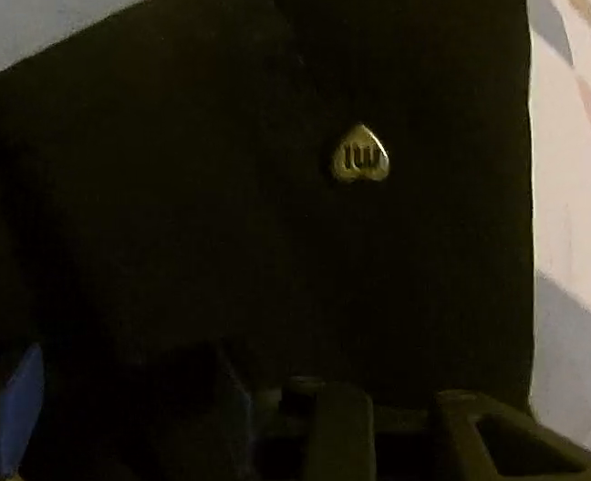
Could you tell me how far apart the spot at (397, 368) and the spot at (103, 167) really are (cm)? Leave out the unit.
9.3
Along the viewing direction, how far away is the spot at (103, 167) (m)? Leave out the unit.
0.145
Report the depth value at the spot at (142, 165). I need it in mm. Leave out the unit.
150
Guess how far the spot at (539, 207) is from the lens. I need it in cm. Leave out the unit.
31.1
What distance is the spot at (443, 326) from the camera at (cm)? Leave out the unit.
18.2
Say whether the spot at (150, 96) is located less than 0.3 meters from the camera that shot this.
yes
